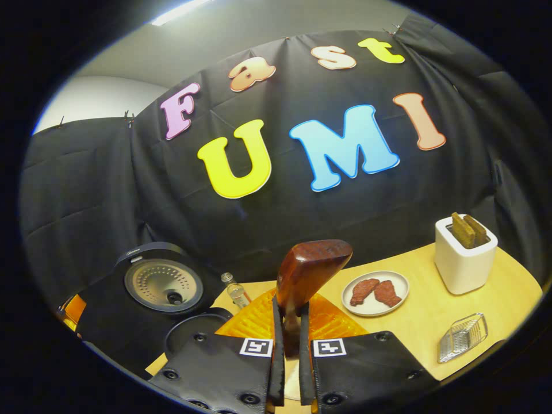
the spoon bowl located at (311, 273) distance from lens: 7.6 cm
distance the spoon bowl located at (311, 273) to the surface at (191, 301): 47.1 cm
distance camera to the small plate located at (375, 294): 42.7 cm
